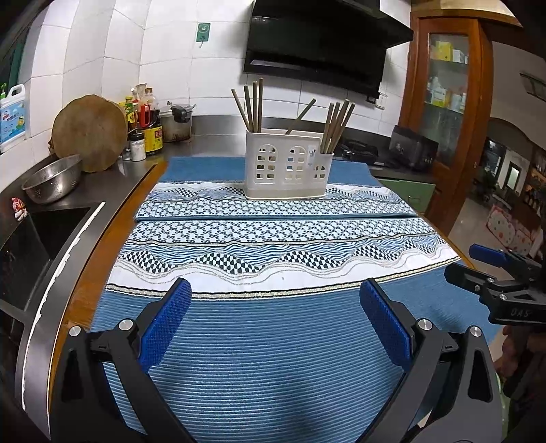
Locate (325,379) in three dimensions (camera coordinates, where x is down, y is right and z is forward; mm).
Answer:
(160, 50, 163)

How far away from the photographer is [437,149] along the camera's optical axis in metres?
1.074

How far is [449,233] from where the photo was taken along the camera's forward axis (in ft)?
3.964

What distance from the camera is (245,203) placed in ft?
1.412

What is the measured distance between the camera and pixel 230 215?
1.263 feet

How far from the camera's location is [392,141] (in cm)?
114.6

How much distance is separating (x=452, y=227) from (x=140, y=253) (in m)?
1.803

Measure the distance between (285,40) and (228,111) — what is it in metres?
0.546

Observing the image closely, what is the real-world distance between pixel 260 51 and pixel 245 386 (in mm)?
1277

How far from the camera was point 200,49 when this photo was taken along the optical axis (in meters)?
0.828

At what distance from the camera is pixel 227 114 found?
3.590ft

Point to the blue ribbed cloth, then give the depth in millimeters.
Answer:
(273, 348), 192 millimeters

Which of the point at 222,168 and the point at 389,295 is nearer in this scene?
the point at 389,295

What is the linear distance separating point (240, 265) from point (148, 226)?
0.196 metres

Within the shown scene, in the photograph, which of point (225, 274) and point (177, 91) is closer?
point (225, 274)

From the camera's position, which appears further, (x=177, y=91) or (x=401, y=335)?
(x=177, y=91)

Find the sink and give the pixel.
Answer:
(41, 239)

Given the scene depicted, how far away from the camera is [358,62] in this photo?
959 mm

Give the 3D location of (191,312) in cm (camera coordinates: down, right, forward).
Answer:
(10.7, -9.7, 21.4)
